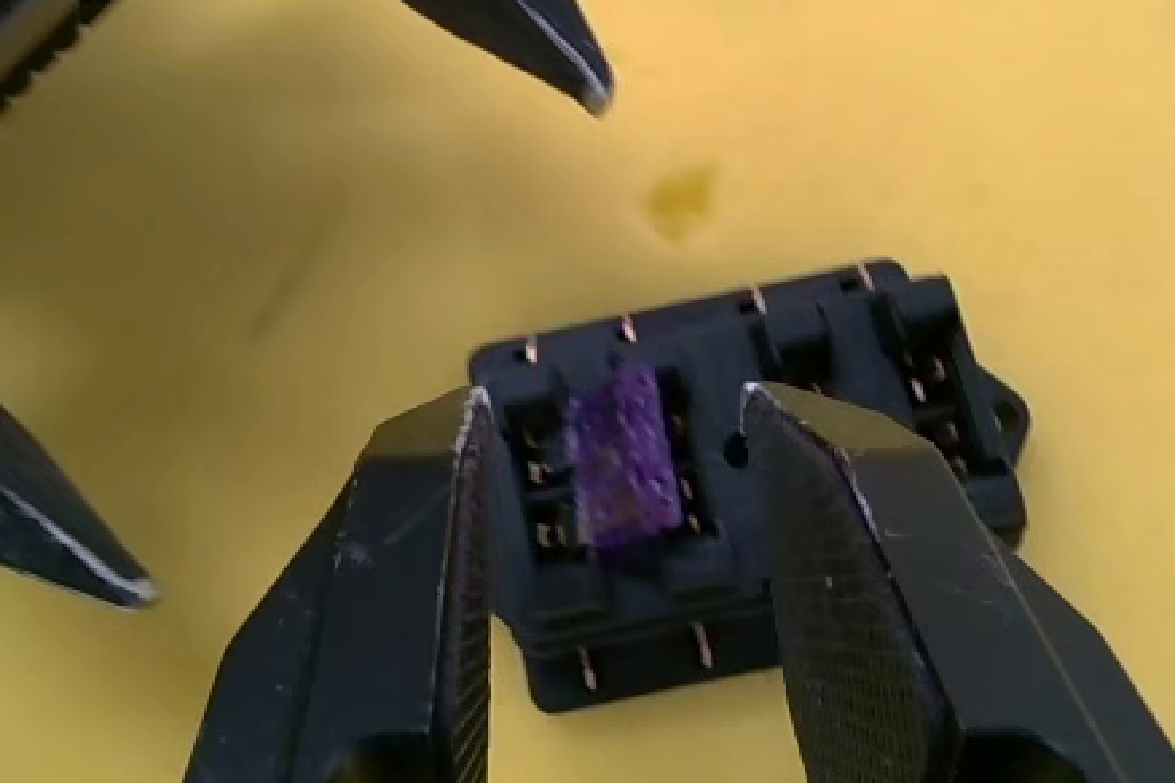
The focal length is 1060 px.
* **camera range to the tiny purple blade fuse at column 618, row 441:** 14 centimeters
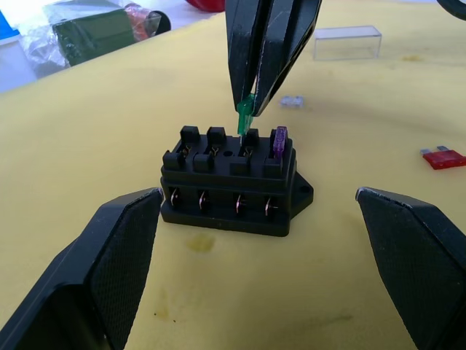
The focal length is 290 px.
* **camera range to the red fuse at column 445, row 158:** 15 centimeters
